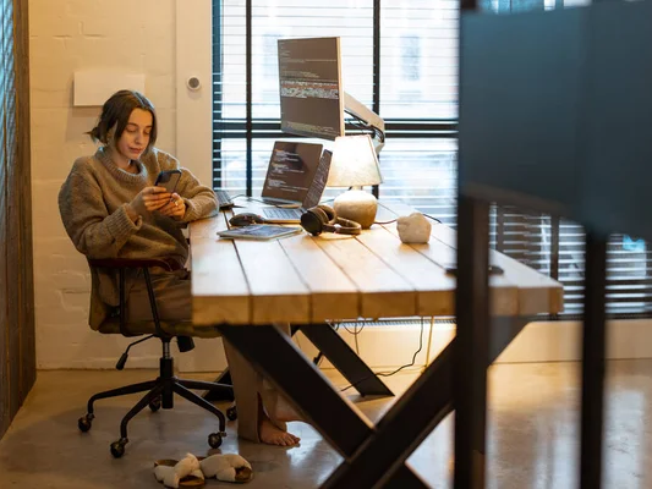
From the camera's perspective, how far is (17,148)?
411cm

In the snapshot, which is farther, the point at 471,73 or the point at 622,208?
the point at 471,73

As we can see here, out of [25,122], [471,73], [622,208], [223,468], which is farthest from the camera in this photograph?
[25,122]

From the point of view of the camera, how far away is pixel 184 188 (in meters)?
3.94

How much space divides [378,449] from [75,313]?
2.54m

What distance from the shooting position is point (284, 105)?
4.28 meters

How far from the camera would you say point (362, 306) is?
7.55ft

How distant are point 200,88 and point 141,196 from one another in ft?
4.03

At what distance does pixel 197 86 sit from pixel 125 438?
5.62ft

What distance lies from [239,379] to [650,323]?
9.60 ft

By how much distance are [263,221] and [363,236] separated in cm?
44

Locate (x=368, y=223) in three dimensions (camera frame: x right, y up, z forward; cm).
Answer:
(14, 7, 346)

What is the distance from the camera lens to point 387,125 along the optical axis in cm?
483

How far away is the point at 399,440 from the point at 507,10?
5.64 ft

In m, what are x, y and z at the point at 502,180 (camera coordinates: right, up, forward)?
(0.15, 0.05, 0.88)

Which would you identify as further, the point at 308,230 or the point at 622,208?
the point at 308,230

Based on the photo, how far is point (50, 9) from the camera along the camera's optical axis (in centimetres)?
446

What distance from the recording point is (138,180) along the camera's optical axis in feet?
12.4

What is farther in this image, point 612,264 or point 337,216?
point 337,216

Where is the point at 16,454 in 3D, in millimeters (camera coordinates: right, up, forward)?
(-1053, -714, 3522)

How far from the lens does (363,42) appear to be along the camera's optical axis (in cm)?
476

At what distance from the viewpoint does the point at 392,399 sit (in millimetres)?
4195

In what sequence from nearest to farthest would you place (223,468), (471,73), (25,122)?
1. (471,73)
2. (223,468)
3. (25,122)
